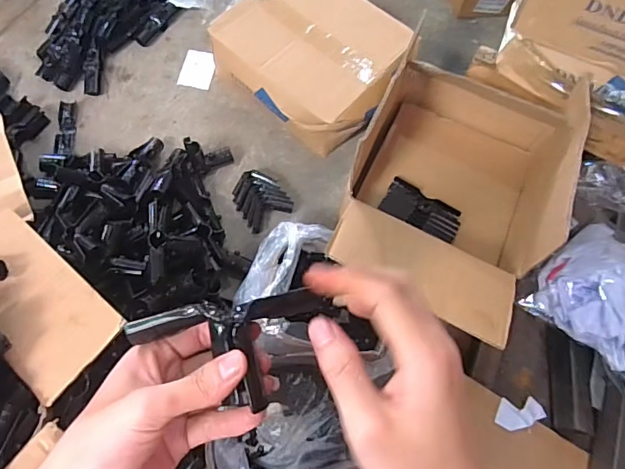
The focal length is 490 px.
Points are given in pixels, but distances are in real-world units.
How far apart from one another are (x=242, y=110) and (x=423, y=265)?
1.632ft

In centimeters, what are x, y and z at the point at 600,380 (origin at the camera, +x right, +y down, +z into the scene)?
(44.4, 22.2, 81.1)

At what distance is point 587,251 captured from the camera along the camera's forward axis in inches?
30.74

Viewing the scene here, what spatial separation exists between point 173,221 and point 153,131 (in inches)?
8.61

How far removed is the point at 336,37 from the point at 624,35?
47.0 centimetres

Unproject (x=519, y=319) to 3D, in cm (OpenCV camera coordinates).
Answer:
(34.4, 13.8, 85.7)

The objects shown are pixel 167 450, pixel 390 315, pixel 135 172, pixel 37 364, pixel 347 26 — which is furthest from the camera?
pixel 347 26

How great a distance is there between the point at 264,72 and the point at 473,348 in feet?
1.911

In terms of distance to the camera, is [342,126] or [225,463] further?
[342,126]

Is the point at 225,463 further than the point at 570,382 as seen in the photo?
No

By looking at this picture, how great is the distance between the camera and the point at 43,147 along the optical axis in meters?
0.884

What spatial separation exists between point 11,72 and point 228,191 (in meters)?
0.516

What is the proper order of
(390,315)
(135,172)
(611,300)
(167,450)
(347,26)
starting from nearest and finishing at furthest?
(390,315)
(167,450)
(611,300)
(135,172)
(347,26)

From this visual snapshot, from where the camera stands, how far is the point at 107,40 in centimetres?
95.7

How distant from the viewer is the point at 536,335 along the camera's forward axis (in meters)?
0.844

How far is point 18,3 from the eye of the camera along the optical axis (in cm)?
102.3

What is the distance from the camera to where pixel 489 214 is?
879mm

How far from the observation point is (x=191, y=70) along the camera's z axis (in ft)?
3.238

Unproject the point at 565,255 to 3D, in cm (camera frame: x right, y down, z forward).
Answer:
(39.2, 2.8, 79.1)

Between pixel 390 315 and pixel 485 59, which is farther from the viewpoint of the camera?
pixel 485 59

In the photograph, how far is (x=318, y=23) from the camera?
0.920m

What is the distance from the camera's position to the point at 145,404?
0.277 m

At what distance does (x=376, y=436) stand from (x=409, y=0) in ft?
3.567
